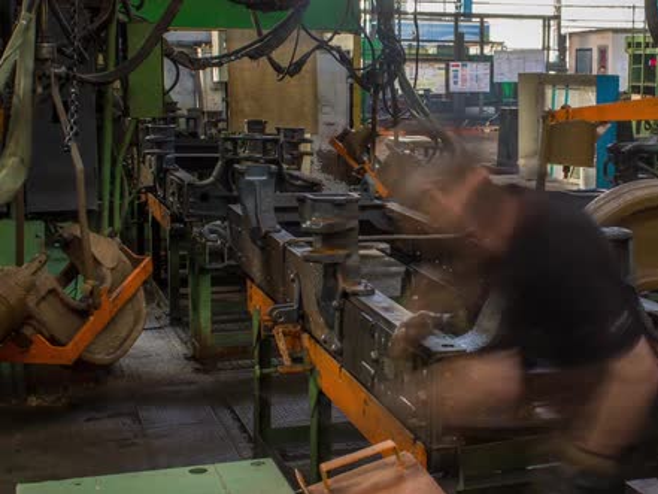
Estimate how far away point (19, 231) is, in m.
3.900
